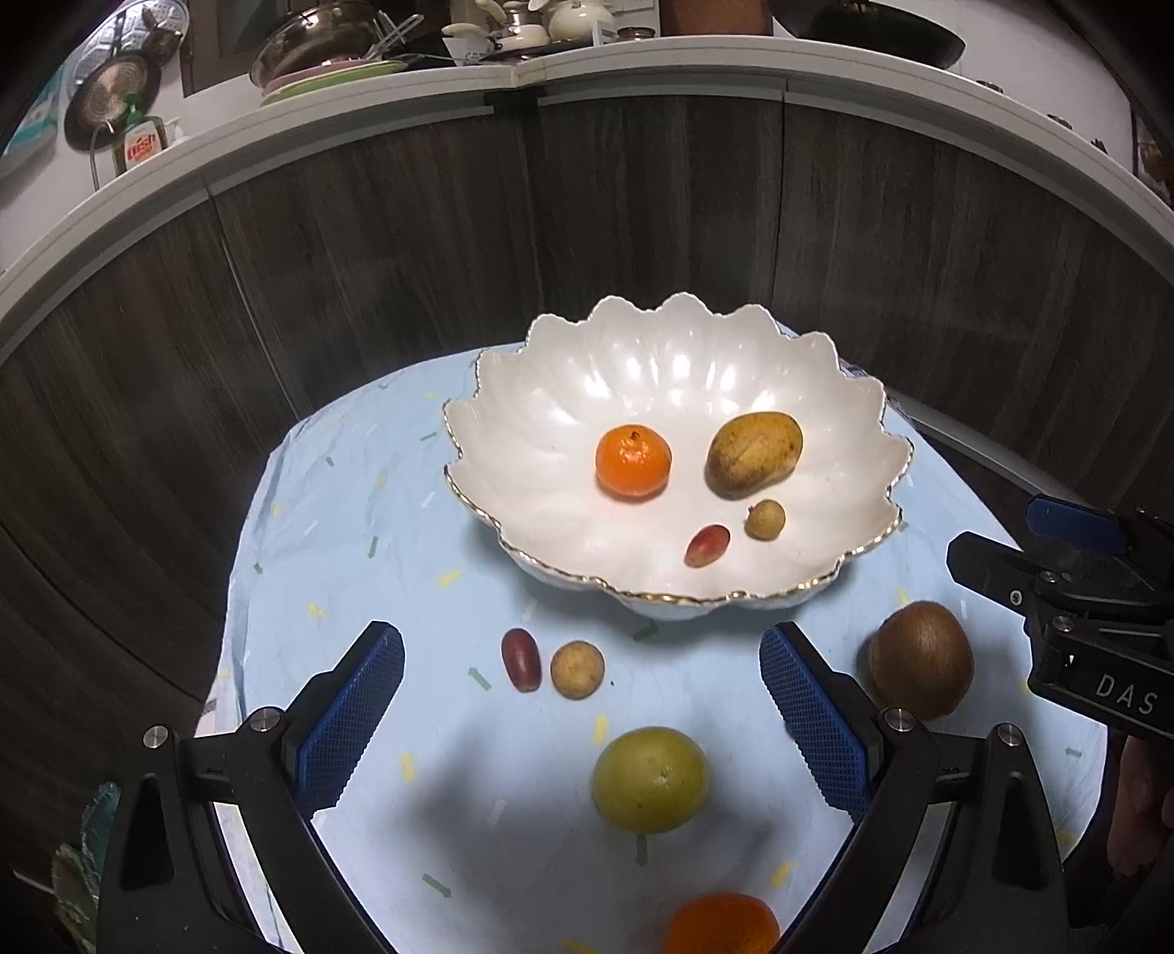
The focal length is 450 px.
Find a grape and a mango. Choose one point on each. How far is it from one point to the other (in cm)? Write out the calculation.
Grape: at (707, 545), depth ≈ 23.7 cm
Mango: at (753, 452), depth ≈ 26.0 cm
Difference across the image ≈ 6.5 cm
Depth difference = 26.0 - 23.7 = 2.3 cm
Straight-line distance = sqrt(difference across the image^2 + depth difference^2) = sqrt(6.5^2 + 2.3^2) = 6.9 cm
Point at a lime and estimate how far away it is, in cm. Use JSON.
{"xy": [650, 780], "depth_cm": 14.1}
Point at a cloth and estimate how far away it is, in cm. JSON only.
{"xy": [353, 514], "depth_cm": 29.5}
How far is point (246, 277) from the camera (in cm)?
33.1
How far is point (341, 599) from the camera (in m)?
0.247
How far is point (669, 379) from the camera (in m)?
0.351
